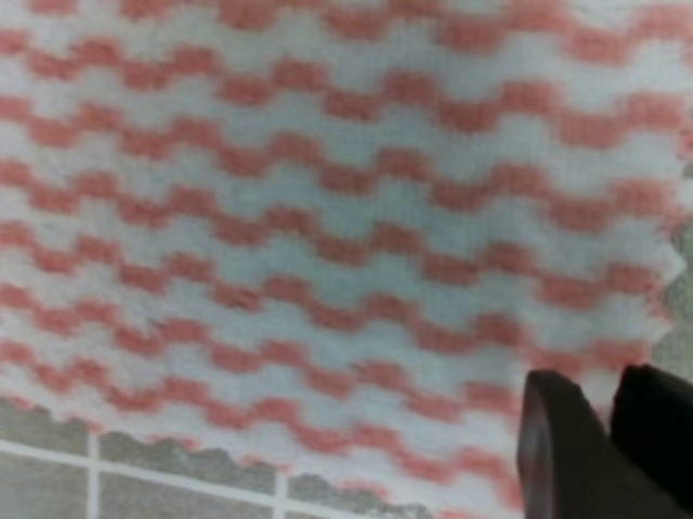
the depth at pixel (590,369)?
Maybe 12.9 cm.

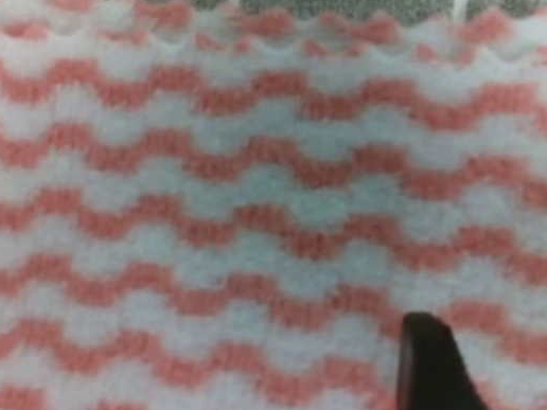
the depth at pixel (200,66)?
Maybe 14.0 cm.

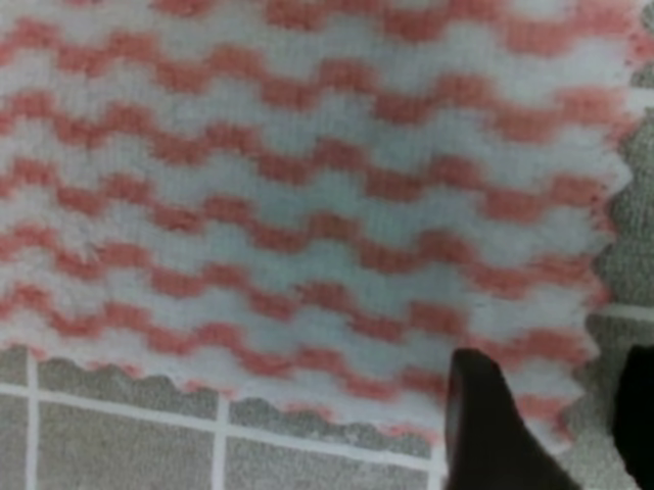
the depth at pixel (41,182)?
Maybe 13.7 cm.

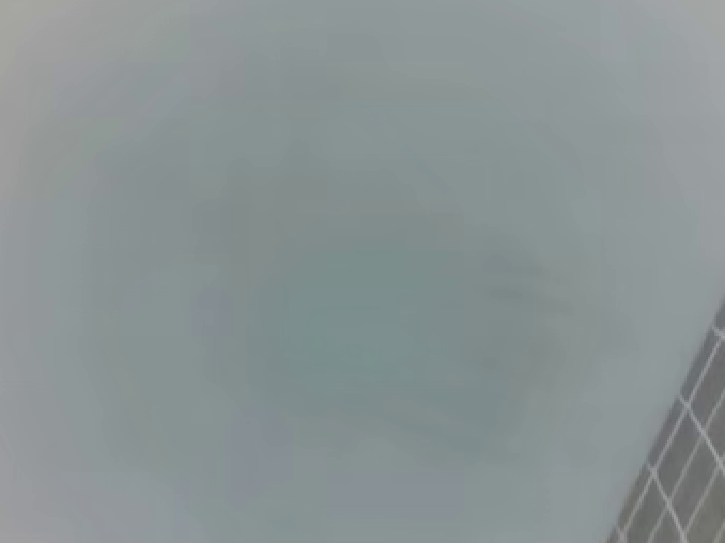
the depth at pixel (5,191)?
Maybe 72.4 cm.

